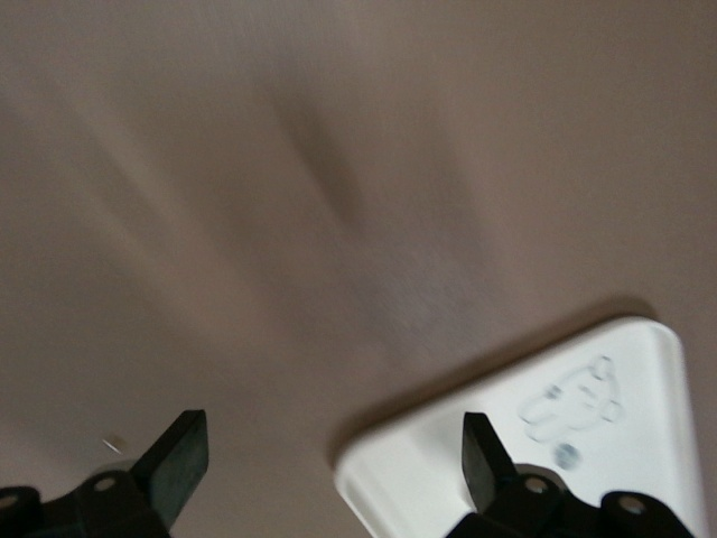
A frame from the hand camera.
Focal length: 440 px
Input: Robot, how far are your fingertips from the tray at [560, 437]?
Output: Approximately 7.9 inches.
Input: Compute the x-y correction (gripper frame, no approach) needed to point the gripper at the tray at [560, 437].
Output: 5.7 inches to the right and 2.4 inches down.
